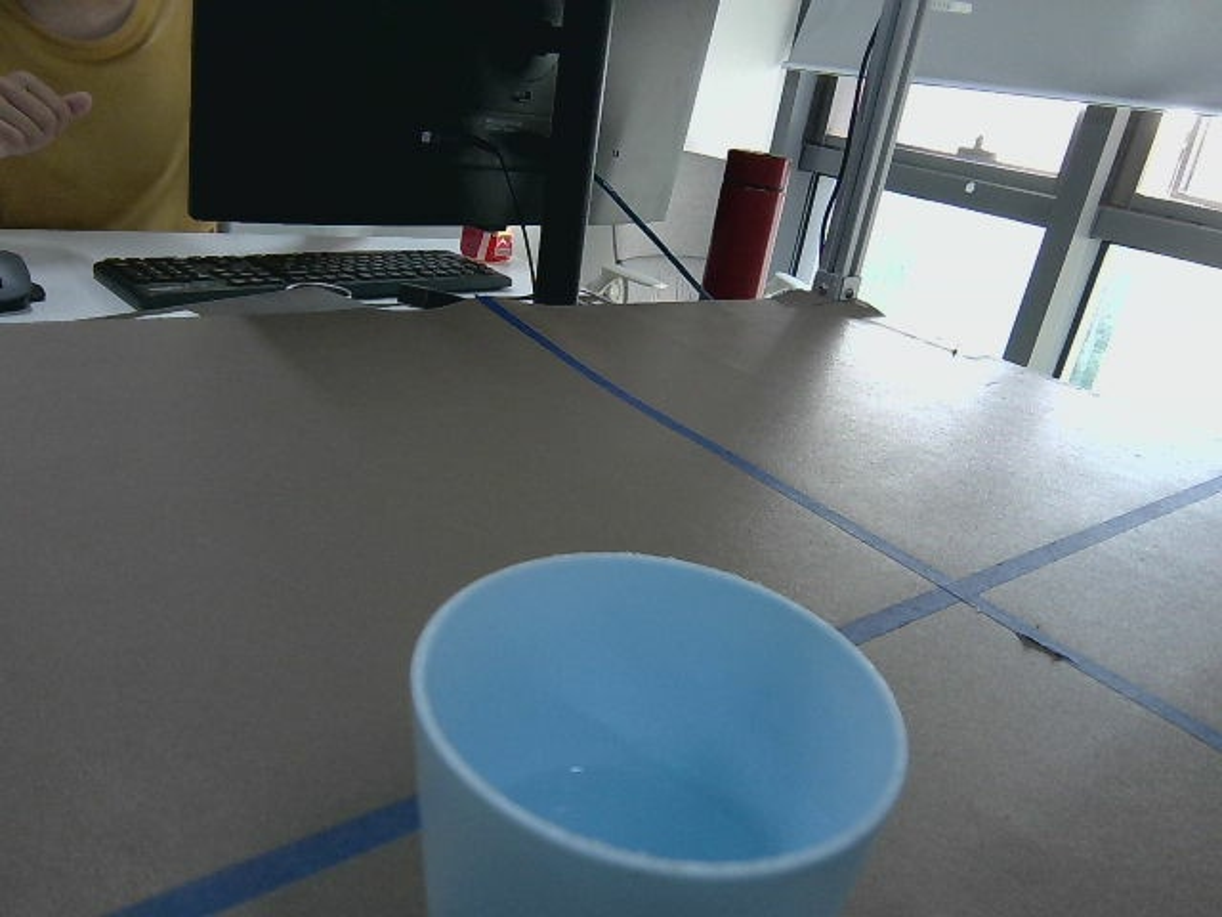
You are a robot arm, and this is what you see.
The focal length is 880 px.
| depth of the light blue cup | 18.4 centimetres |
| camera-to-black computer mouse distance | 76.1 centimetres |
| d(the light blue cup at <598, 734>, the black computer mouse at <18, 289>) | 79.7 centimetres |
